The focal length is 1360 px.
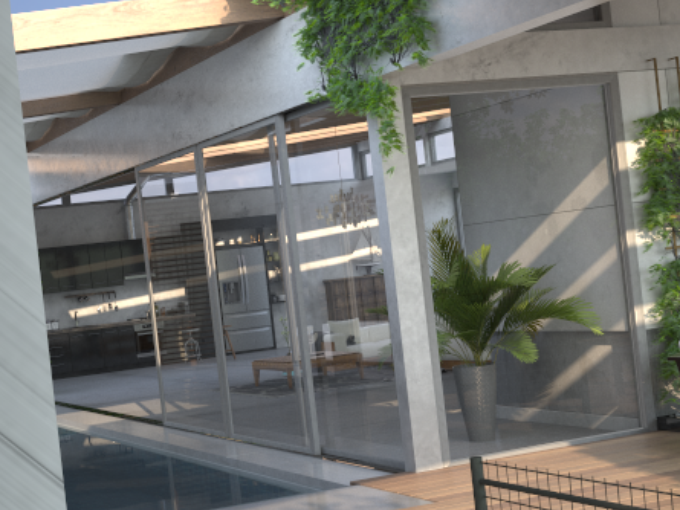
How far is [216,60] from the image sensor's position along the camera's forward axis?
11775mm

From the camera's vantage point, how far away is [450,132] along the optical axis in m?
9.67

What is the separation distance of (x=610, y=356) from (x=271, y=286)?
2.78m

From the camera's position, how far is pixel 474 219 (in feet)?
31.9

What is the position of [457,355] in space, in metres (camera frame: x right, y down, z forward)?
(0.81, 0.70, 9.61)

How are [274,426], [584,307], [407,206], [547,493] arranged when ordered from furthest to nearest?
[274,426], [584,307], [407,206], [547,493]

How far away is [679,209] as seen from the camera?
10314mm

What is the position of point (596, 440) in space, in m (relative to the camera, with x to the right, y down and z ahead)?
(1.83, 1.34, 10.04)

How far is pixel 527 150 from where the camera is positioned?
995 centimetres

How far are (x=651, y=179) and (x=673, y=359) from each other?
5.69ft

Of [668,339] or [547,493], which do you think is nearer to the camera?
[547,493]

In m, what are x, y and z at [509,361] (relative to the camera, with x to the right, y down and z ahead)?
(1.19, 0.75, 9.80)

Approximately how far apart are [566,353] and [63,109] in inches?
252

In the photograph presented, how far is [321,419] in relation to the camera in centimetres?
1083

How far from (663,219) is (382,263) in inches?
83.9

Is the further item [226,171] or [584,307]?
[226,171]

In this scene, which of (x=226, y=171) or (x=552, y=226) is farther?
(x=226, y=171)

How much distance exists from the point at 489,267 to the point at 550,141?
3.48 ft

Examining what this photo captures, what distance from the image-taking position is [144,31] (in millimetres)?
10002

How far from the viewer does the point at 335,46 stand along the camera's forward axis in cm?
955

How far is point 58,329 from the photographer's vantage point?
2347 centimetres

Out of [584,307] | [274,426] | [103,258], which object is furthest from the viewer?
[103,258]

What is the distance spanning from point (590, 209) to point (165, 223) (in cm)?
478
